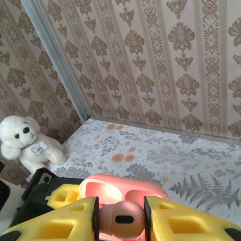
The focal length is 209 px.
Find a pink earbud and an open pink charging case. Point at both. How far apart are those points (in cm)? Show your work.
Pink earbud: at (123, 220), depth ~ 8.4 cm
Open pink charging case: at (107, 186), depth ~ 13.9 cm
Offset in the image plane ~ 0.9 cm
Depth offset = 13.9 - 8.4 = 5.5 cm
Total distance = sqrt(offset in the image plane**2 + depth offset**2) = sqrt(0.9**2 + 5.5**2) = 5.6 cm
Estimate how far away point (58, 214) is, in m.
0.073
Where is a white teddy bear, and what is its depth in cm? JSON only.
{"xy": [27, 140], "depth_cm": 65.8}
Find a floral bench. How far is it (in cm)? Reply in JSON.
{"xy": [203, 170], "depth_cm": 54.1}
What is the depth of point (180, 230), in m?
0.072
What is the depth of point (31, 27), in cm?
73.2
